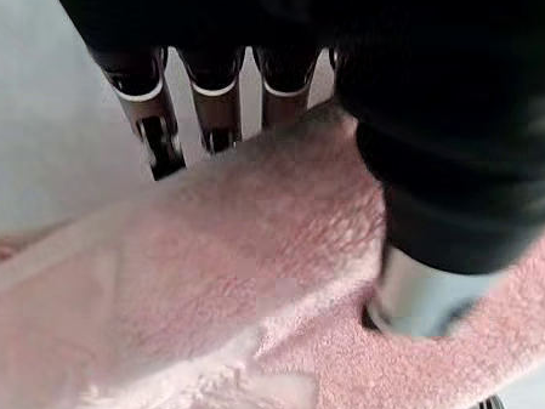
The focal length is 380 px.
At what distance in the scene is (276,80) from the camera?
0.119 meters

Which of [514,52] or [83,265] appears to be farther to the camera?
[83,265]

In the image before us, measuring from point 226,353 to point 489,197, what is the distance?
14.0 centimetres

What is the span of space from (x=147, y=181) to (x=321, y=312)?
0.124 m

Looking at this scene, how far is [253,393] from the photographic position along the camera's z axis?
0.187 metres

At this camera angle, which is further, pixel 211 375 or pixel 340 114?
pixel 211 375

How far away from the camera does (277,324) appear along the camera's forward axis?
160 millimetres

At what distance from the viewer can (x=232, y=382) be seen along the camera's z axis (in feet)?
0.606

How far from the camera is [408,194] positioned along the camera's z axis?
0.236 feet

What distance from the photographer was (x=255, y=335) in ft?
0.538

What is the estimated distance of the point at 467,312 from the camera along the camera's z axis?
0.105m

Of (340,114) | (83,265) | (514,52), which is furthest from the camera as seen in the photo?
(83,265)

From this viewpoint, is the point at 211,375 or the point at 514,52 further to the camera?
the point at 211,375

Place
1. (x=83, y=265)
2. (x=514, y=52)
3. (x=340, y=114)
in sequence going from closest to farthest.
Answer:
(x=514, y=52)
(x=340, y=114)
(x=83, y=265)

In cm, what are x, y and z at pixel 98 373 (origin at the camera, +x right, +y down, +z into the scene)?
(-7.0, 6.8, 14.6)

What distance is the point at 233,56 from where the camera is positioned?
3.81 inches

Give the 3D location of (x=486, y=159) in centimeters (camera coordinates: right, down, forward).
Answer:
(3.1, -0.6, 5.7)

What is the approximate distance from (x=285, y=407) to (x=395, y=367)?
62mm

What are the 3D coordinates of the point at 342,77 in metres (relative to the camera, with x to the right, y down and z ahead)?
(0.012, -0.021, 0.067)

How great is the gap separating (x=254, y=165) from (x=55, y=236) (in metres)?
0.096

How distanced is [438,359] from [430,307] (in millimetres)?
67

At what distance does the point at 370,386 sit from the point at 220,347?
0.071 m

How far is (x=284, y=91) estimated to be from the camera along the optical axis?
4.82 inches
